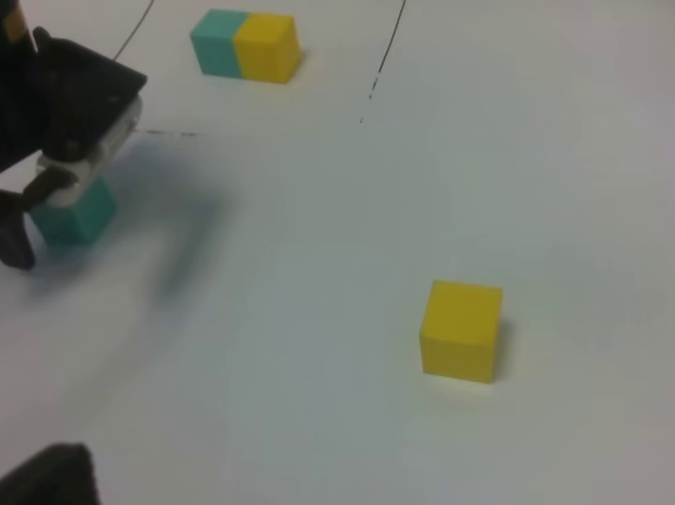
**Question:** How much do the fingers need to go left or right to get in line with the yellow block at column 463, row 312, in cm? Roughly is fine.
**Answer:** Right by 6 cm

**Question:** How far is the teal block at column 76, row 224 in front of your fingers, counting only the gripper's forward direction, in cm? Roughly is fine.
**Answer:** 37 cm

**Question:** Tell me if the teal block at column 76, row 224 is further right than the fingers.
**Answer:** No

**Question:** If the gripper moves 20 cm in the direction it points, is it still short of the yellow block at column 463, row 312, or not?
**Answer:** Yes

